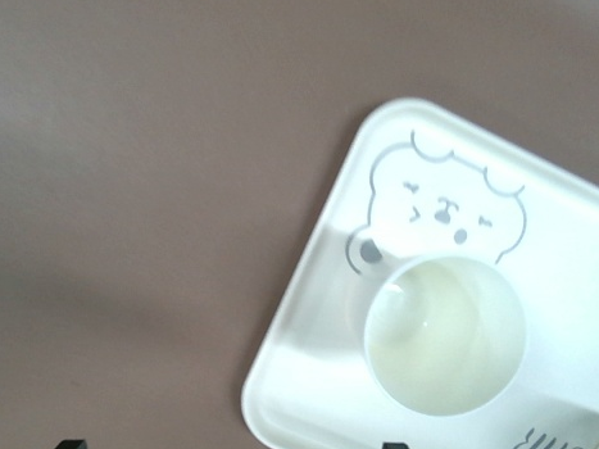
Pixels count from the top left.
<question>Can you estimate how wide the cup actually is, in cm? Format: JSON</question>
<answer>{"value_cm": 9}</answer>
